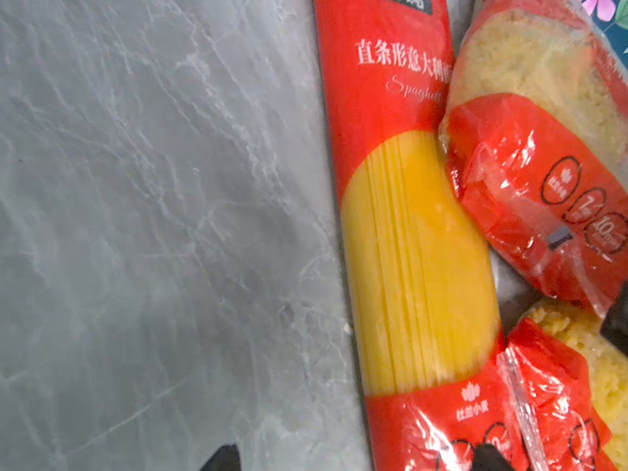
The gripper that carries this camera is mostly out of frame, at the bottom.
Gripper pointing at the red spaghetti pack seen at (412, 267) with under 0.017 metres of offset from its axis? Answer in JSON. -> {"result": false}
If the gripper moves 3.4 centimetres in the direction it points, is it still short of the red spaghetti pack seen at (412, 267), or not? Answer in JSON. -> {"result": true}
